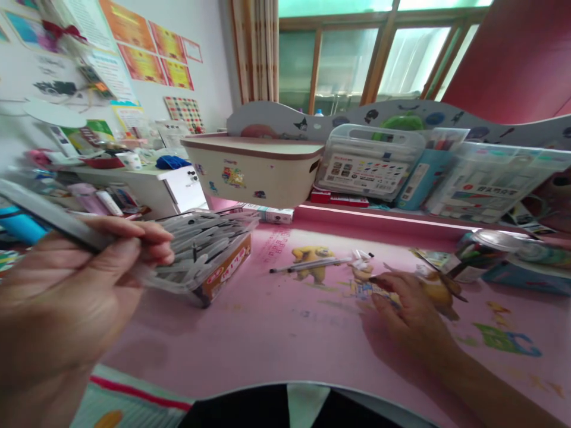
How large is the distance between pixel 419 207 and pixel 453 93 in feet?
7.292

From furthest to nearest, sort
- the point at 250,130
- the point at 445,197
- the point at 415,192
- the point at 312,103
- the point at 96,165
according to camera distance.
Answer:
the point at 312,103 > the point at 96,165 > the point at 250,130 > the point at 415,192 > the point at 445,197

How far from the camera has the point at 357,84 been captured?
6.347 feet

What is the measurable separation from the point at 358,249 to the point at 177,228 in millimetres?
383

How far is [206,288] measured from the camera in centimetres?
27.9

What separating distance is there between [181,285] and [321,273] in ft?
0.819

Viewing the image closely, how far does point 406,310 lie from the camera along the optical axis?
22.8 cm

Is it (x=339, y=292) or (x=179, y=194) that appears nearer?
(x=339, y=292)

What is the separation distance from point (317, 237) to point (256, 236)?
0.162 metres

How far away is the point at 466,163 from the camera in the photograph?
26.3cm

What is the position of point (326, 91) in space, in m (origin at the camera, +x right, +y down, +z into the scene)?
(0.458, -1.796, 1.985)

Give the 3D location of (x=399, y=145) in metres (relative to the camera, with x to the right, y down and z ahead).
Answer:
(0.197, -0.157, 0.305)

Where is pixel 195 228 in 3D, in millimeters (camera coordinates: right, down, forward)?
(-135, 30, 287)

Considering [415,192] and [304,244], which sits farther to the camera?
[304,244]

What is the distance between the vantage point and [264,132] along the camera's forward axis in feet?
1.396

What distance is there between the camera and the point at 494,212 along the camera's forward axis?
0.958 ft

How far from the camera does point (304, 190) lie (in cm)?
35.6

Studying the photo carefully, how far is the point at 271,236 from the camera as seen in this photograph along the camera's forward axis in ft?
1.604

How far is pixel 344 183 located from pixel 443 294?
1.089 ft

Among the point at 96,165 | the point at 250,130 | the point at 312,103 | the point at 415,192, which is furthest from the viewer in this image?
the point at 312,103

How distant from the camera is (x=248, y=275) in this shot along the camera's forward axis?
36.8cm

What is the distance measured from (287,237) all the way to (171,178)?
2.333ft

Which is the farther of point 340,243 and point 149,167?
point 149,167
